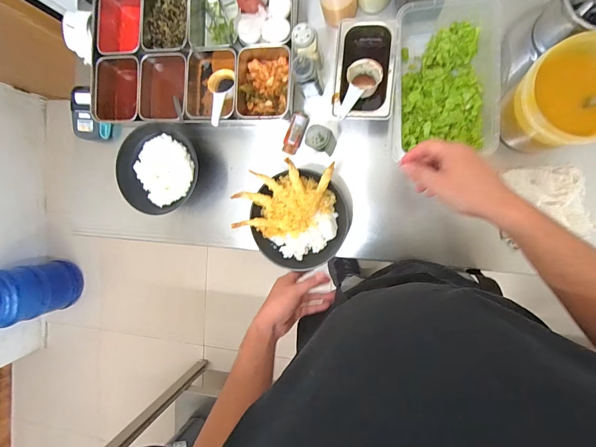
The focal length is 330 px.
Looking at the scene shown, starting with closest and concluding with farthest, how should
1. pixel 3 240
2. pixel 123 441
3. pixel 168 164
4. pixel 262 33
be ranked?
pixel 262 33, pixel 168 164, pixel 123 441, pixel 3 240

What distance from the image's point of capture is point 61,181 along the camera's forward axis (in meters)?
1.584

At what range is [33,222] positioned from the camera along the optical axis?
148.8cm

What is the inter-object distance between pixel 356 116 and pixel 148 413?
118.1 centimetres

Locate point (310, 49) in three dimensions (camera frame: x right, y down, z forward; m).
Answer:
(0.022, -0.308, 0.593)

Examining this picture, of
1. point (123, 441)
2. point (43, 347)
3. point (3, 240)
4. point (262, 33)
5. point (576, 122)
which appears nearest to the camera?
point (576, 122)

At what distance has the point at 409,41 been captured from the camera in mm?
629

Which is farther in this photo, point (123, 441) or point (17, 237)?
point (17, 237)

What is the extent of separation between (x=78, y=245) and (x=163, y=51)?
48.04 inches

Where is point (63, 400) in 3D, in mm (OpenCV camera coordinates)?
(-1169, 886, 1670)

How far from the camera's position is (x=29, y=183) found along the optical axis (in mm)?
1497

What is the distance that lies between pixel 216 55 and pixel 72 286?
132.0 cm

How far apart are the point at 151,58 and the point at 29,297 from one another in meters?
1.224

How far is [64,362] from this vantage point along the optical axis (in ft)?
5.315

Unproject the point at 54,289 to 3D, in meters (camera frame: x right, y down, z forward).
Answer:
(-1.049, 0.285, 1.439)

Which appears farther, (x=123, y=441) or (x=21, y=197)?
(x=21, y=197)

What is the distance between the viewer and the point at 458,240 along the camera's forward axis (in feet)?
2.579

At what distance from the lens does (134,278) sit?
1483mm

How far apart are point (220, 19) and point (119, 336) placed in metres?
1.543

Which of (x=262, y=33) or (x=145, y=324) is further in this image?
(x=145, y=324)

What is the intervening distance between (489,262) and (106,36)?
93.4cm

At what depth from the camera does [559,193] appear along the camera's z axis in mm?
559

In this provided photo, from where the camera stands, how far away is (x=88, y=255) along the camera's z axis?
154.5 centimetres
